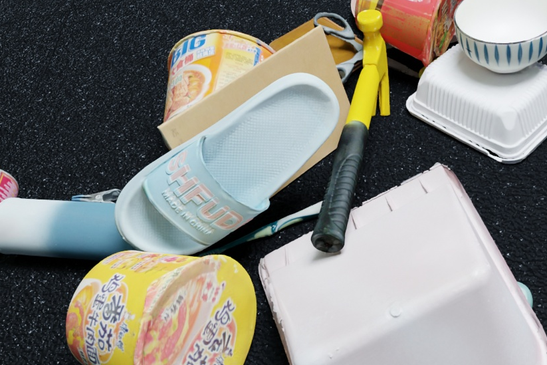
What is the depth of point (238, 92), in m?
0.670
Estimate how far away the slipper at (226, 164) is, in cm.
58.9
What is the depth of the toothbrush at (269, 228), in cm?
65.7
